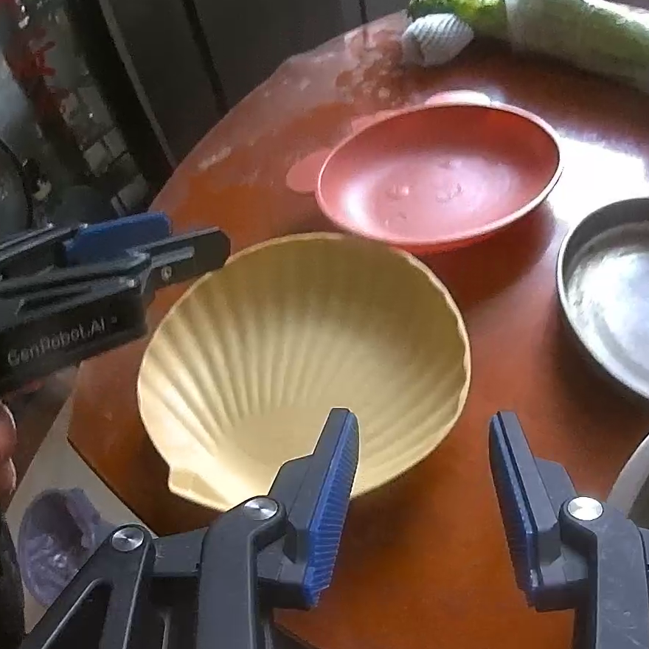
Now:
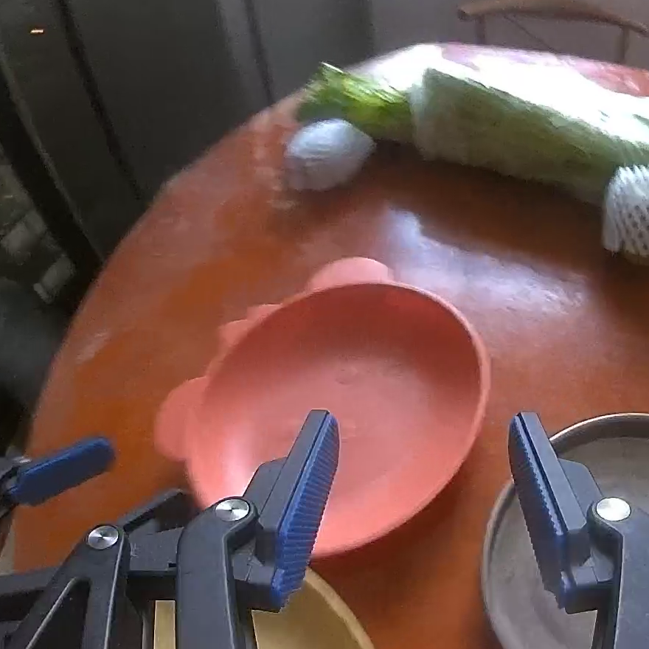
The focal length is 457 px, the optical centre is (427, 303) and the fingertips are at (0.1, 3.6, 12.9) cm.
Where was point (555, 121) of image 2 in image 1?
[620, 21]
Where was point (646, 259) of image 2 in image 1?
out of view
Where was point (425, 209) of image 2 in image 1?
[514, 83]
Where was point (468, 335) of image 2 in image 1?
[552, 139]
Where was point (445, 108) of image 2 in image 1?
[533, 8]
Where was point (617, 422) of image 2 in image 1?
out of view
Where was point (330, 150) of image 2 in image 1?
[439, 32]
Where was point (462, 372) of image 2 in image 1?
[542, 164]
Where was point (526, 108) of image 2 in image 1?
[598, 11]
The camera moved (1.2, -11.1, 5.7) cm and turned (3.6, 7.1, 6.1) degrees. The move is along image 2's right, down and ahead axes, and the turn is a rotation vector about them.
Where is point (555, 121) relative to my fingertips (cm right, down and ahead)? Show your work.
In image 1: (620, 21)
Lens distortion: too large to triangulate
Depth by eye ~ 28.5 cm
Right of the camera ~ 8.7 cm
Down from the camera ~ -12.4 cm
From the fingertips = (right, down, depth) - fingertips = (8.7, -12.4, 28.5) - (0.1, 3.6, 12.9) = (8.6, -16.0, 15.6) cm
Between the fingers? no
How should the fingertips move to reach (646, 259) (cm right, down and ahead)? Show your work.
In image 1: out of view, so can't triangulate
Depth by eye ~ 27.4 cm
Right of the camera ~ 14.3 cm
Down from the camera ~ -2.9 cm
From the fingertips = (right, down, depth) - fingertips = (14.3, -2.9, 27.4) - (0.1, 3.6, 12.9) = (14.2, -6.5, 14.5) cm
Between the fingers? no
